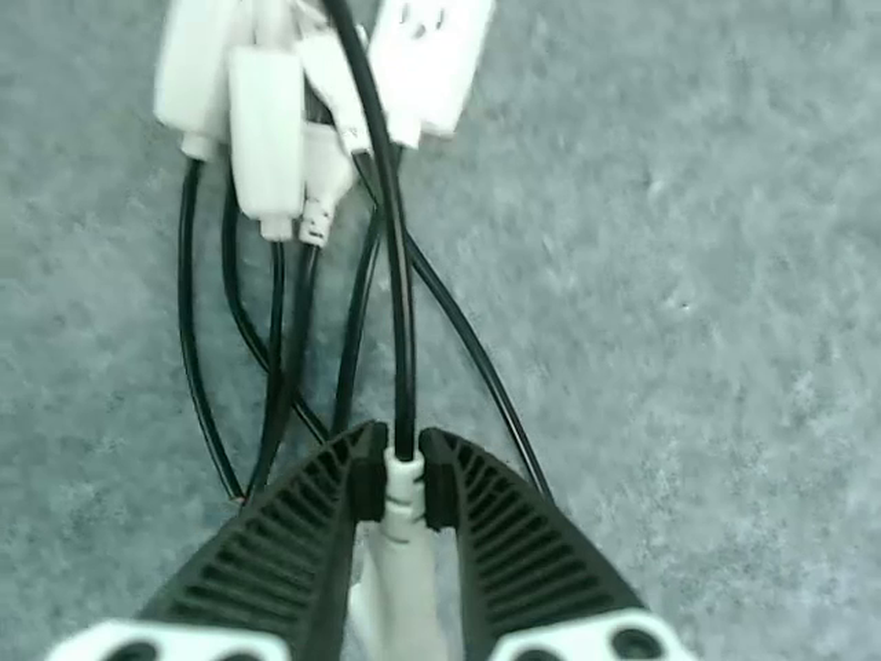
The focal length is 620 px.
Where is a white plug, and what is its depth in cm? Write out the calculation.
Location: (328, 164)
Edges: (325, 244), (331, 127)
Span in the image = √((331 - 325)² + (244 - 127)²) = 117 px
Physical span ≈ 3.7 cm
Depth = focal length · physical span / span in the image = 620 · 3.7 / 117 = 19.6 cm
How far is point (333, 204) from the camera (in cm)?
20.4
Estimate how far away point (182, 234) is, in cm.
21.8
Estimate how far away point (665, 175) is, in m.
0.184
